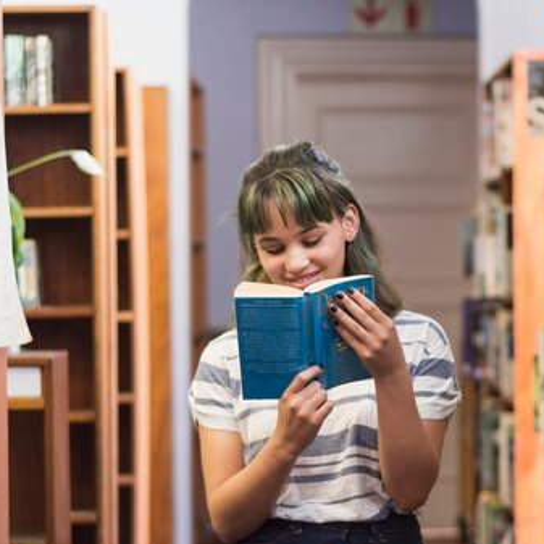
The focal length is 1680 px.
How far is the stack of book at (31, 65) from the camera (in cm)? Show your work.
Opposite edges: (28, 35), (28, 105)
Actual size ≈ 21.5 cm
Size in pixels = 105 - 35 = 70 px
Depth = focal length · actual size / size in pixels = 1680 · 21.5 / 70 = 516.0 cm
